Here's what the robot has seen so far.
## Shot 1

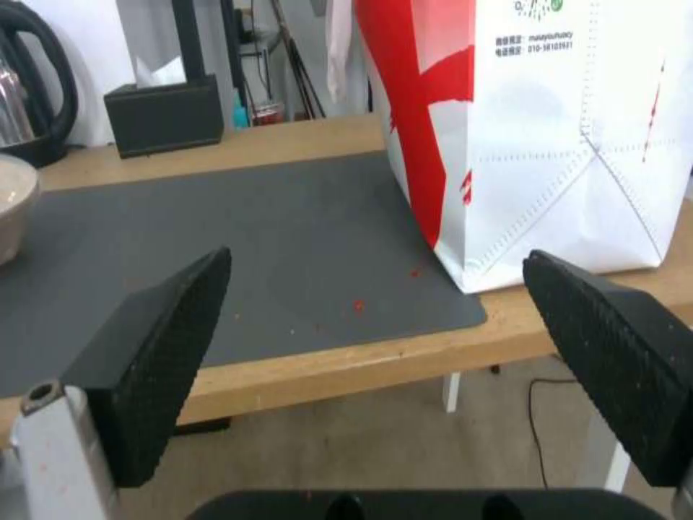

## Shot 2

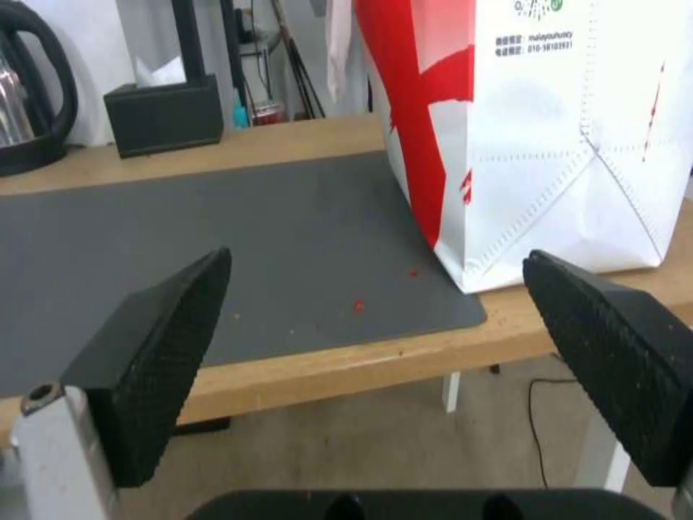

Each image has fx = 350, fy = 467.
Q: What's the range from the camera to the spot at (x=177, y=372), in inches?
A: about 3.4 in
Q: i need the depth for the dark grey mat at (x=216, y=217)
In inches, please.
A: about 18.7 in
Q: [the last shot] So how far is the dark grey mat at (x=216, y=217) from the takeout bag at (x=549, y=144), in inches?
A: about 15.6 in
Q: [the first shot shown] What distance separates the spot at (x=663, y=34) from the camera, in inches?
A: about 10.0 in
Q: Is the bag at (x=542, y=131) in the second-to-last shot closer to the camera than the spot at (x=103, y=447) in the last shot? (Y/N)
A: N
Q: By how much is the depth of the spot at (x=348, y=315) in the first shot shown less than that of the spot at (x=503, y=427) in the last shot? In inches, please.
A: 35.8 in
